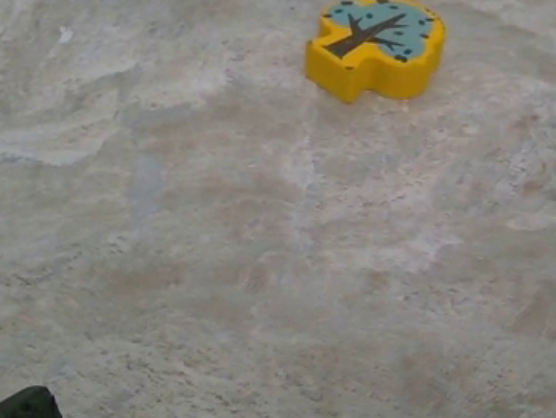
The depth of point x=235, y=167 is 202mm.
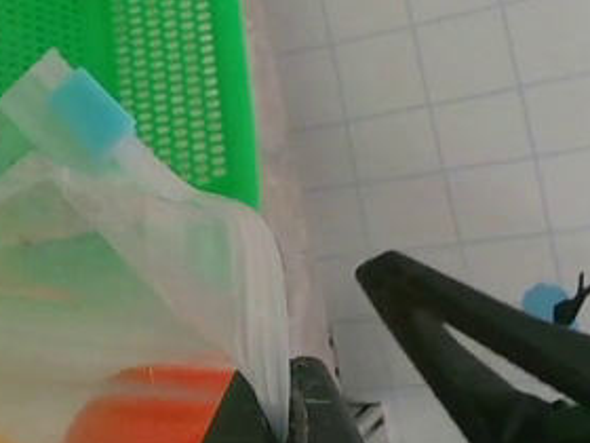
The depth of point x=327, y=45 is 823mm.
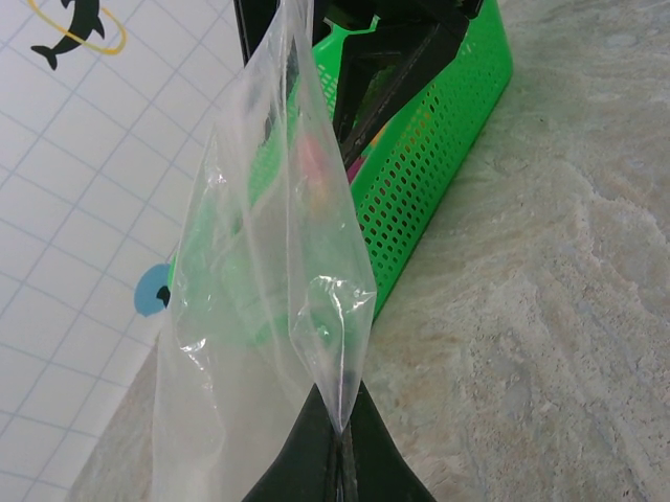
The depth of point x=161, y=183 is 671mm.
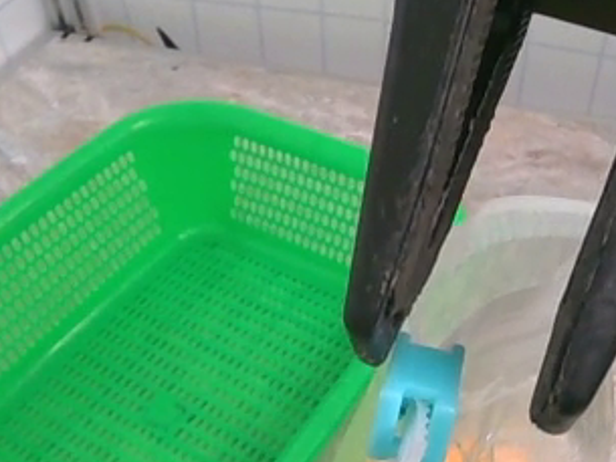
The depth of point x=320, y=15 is 817mm.
